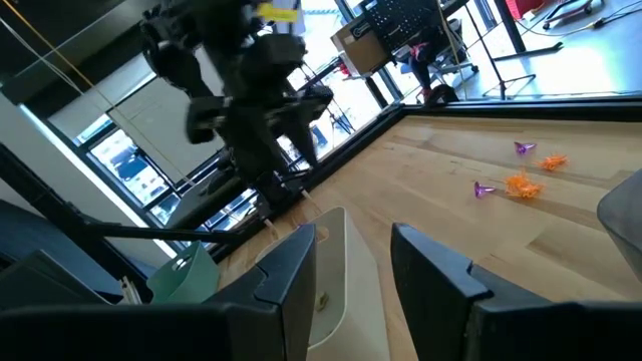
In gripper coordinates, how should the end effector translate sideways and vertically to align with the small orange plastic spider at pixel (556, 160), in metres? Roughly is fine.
0.24 to the right, 0.05 down
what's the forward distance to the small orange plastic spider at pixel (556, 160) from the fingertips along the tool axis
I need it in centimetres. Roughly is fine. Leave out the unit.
24
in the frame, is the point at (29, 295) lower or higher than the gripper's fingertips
lower
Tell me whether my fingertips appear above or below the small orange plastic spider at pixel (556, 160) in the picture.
below
